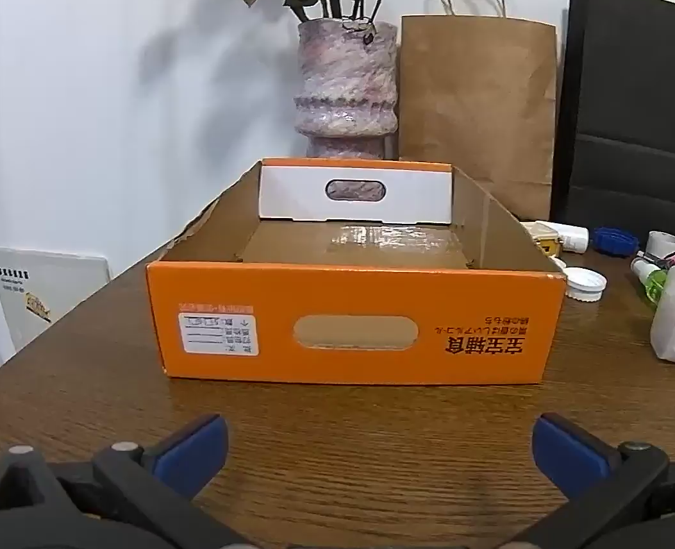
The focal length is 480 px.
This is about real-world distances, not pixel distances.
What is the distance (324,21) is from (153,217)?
0.479 m

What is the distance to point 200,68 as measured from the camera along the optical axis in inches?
27.65

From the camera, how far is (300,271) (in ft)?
0.767

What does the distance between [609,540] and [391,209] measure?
50.4 cm

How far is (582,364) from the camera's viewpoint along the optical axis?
0.919 feet

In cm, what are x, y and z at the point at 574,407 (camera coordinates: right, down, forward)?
(13.3, 7.5, 23.9)

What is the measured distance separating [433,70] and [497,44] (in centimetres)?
9.2

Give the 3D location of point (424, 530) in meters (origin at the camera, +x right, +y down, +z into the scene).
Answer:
(0.033, 0.102, 0.171)

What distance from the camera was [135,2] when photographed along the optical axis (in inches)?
26.84

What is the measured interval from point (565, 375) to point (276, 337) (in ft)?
0.583

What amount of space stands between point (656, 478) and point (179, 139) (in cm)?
80.4

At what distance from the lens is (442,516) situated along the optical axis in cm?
17.7

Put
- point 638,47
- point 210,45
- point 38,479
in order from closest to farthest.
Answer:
point 38,479, point 638,47, point 210,45

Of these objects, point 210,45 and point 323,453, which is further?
point 210,45

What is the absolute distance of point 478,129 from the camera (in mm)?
571

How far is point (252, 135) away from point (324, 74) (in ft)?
0.719

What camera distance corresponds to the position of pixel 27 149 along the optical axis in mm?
842

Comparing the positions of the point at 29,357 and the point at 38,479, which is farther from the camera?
the point at 29,357

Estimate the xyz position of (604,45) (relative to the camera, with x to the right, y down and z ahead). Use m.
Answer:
(0.309, -0.280, 0.460)

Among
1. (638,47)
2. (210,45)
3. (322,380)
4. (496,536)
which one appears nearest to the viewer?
(496,536)

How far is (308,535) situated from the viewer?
170 mm

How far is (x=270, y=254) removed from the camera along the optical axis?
0.454 meters

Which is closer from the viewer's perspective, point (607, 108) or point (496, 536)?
point (496, 536)
